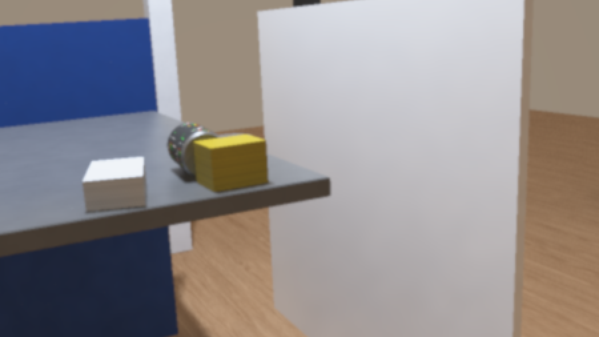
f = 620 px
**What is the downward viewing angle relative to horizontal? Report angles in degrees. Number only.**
13

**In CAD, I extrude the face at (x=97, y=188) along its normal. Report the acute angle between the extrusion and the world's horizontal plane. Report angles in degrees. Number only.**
0

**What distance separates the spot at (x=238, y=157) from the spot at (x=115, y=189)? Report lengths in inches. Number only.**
7.0

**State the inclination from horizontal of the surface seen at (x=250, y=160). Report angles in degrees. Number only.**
90

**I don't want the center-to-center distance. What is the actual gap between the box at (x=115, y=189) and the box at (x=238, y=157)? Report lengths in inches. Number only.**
2.9

